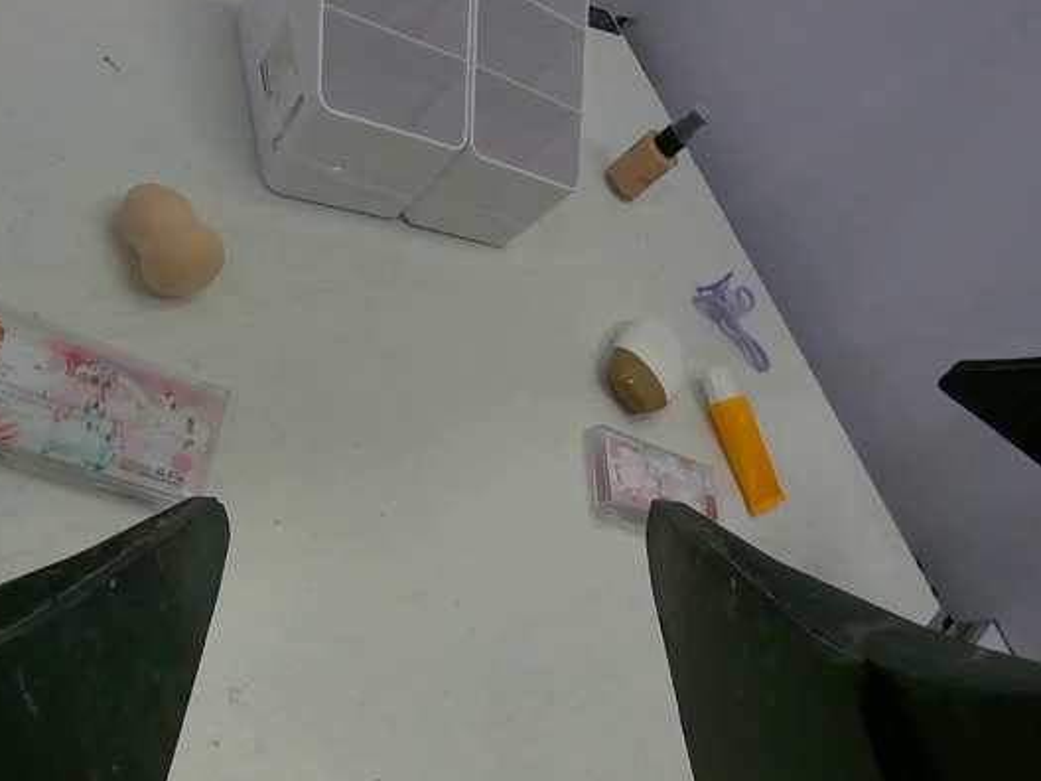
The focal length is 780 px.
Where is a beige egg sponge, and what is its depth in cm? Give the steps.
Location: (180, 249)
Opposite edges: (144, 184), (199, 291)
Size in the image = √((199 - 144)² + (291 - 184)²) = 120 px
Real size ≈ 5.5 cm
Depth = focal length × real size / size in the image = 780 × 5.5 / 120 = 35.8 cm
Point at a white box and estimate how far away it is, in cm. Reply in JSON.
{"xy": [353, 36], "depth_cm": 40.3}
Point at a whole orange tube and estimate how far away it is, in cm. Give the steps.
Location: (736, 423)
Opposite edges: (714, 369), (770, 510)
Size in the image = √((770 - 714)² + (510 - 369)²) = 152 px
Real size ≈ 11.8 cm
Depth = focal length × real size / size in the image = 780 × 11.8 / 152 = 60.6 cm
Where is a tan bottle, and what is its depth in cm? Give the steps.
Location: (653, 156)
Opposite edges: (612, 190), (706, 113)
Size in the image = √((706 - 612)² + (190 - 113)²) = 122 px
Real size ≈ 9.6 cm
Depth = focal length × real size / size in the image = 780 × 9.6 / 122 = 61.4 cm
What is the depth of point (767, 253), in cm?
83.8
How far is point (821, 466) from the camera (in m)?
0.693
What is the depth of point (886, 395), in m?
0.783
